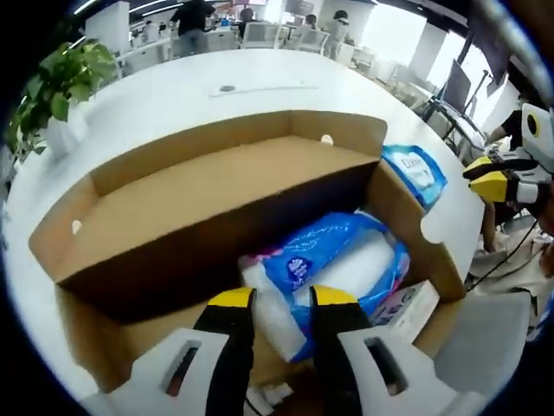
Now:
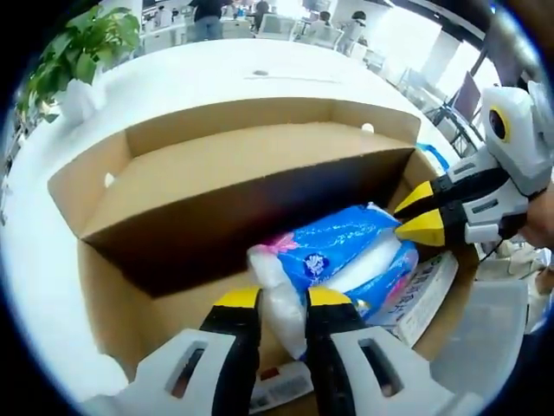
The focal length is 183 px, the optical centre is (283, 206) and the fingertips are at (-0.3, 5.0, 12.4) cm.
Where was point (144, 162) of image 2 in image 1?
[109, 203]
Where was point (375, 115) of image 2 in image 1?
[334, 124]
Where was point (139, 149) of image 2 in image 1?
[105, 189]
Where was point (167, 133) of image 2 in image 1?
[127, 171]
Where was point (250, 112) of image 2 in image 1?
[205, 138]
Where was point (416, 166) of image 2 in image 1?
[381, 179]
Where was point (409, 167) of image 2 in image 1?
[374, 180]
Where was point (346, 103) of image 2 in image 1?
[302, 113]
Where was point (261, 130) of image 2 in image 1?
[218, 155]
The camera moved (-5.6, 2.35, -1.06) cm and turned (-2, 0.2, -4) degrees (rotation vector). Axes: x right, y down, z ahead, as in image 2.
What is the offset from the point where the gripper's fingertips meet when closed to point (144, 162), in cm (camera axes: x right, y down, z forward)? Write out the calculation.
Match in image 1: (109, 203)
Lens distortion: too large to triangulate
Depth ≈ 13.4 cm
Right of the camera ≈ -13.3 cm
Down from the camera ≈ -4.2 cm
Offset = (right, down, depth) − fingertips = (-13.3, -4.2, 13.4) − (-0.3, 5.0, 12.4) = (-13.0, -9.2, 1.0) cm
Would closing now pinch that exact spot? no
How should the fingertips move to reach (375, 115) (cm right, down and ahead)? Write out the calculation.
Match in image 1: (334, 124)
Lens distortion: too large to triangulate
Depth ≈ 19.7 cm
Right of the camera ≈ 12.0 cm
Down from the camera ≈ -11.9 cm
Offset = (right, down, depth) − fingertips = (12.0, -11.9, 19.7) − (-0.3, 5.0, 12.4) = (12.3, -16.9, 7.3) cm
Would closing now pinch that exact spot? no
